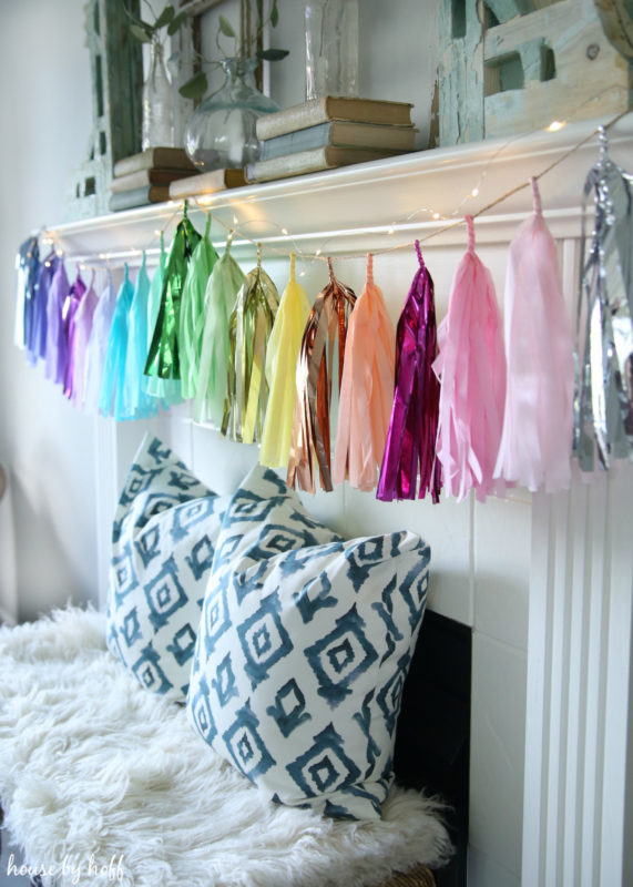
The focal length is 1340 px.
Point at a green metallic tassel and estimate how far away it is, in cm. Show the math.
Pixel: (172, 305)
Edge pixels: (161, 378), (185, 203)
Span in pixels = sqrt((185 - 161)^2 + (378 - 203)^2) = 177 px
Real span ≈ 28.2 cm
Depth = focal length * real span / span in pixels = 1340 * 28.2 / 177 = 213.5 cm
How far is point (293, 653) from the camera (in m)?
1.84
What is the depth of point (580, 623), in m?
1.62
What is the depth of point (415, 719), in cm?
196.4
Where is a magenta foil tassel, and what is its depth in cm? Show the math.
Pixel: (414, 398)
Edge pixels: (407, 498), (418, 243)
Span in pixels = sqrt((418 - 407)^2 + (498 - 243)^2) = 255 px
Real span ≈ 32.7 cm
Depth = focal length * real span / span in pixels = 1340 * 32.7 / 255 = 171.8 cm
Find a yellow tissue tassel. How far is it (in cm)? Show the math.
Pixel: (284, 373)
Edge pixels: (273, 466), (293, 253)
Span in pixels = sqrt((293 - 273)^2 + (466 - 253)^2) = 214 px
Real span ≈ 30.6 cm
Depth = focal length * real span / span in pixels = 1340 * 30.6 / 214 = 191.6 cm
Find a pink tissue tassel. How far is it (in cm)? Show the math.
Pixel: (537, 363)
Edge pixels: (534, 179), (537, 489)
Span in pixels = sqrt((537 - 534)^2 + (489 - 179)^2) = 310 px
Real span ≈ 35.4 cm
Depth = focal length * real span / span in pixels = 1340 * 35.4 / 310 = 153.0 cm
